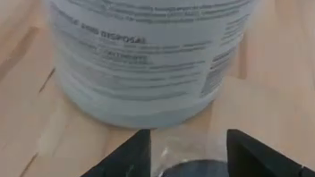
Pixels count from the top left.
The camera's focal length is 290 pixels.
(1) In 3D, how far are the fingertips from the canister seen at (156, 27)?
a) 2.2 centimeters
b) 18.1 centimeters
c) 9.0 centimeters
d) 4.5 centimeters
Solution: d
